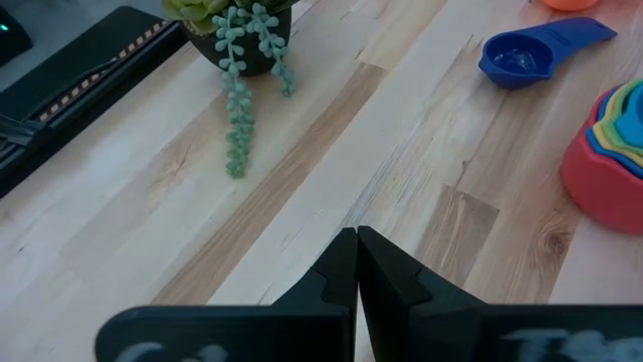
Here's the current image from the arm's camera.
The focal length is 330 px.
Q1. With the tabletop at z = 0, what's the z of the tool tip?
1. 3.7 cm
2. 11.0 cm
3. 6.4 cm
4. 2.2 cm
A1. 2.

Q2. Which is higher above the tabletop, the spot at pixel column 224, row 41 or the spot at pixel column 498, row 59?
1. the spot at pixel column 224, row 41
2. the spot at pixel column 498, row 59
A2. 1.

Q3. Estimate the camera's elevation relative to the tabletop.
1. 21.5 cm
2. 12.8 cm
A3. 1.

